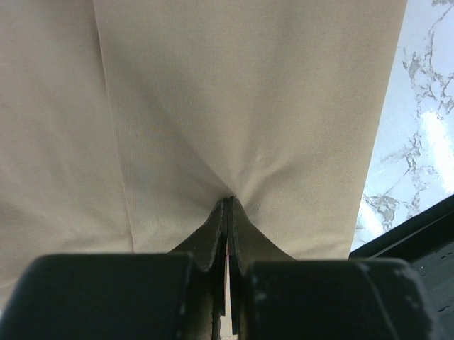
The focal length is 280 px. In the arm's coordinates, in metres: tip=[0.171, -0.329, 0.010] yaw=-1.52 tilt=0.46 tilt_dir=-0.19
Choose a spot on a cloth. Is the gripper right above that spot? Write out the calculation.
Cloth: at (213, 106)
Spot straight below the gripper: (227, 203)
Error right in the image ≈ -0.006 m
Error up in the image ≈ 0.053 m
Image right, in the arm's axes = (cos(yaw), sin(yaw)) = (cos(-1.52), sin(-1.52)) = (0.051, -0.999)
Image up, in the arm's axes = (-sin(yaw), cos(yaw)) = (0.999, 0.051)
Move = error right × image right + error up × image up = -0.006 × (0.051, -0.999) + 0.053 × (0.999, 0.051) = (0.053, 0.009) m
Target = tip + move = (0.171, -0.329) + (0.053, 0.009) = (0.224, -0.320) m
Distance to move = √(0.053² + 0.009²) = 0.054 m
Lined up (within 0.02 m)? 0.054 ≥ 0.02, so no
